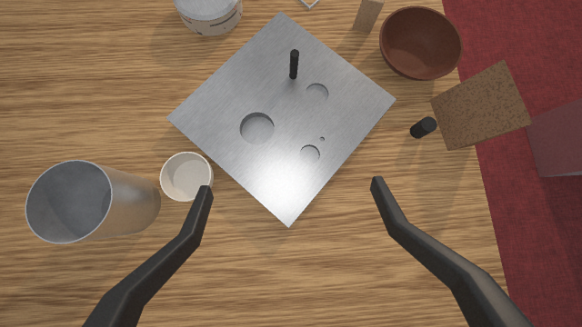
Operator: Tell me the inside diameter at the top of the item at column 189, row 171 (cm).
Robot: Approximately 5 cm.
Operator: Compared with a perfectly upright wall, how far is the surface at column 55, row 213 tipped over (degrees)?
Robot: Approximately 1 degree.
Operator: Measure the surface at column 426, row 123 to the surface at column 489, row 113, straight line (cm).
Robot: Approximately 6 cm.
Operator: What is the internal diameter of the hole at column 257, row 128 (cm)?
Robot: Approximately 4 cm.
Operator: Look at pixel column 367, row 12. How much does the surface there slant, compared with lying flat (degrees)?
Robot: Approximately 90 degrees.
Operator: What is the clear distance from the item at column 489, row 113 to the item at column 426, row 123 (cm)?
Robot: Approximately 2 cm.
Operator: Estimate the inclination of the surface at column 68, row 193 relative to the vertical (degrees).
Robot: Approximately 1 degree.
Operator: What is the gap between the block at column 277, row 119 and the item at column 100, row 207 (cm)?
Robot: Approximately 7 cm.
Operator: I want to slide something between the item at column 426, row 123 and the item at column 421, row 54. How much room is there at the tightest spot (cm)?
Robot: Approximately 5 cm.
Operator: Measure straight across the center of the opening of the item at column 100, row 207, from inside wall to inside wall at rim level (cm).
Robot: Approximately 7 cm.
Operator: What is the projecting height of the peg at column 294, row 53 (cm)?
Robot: Approximately 4 cm.
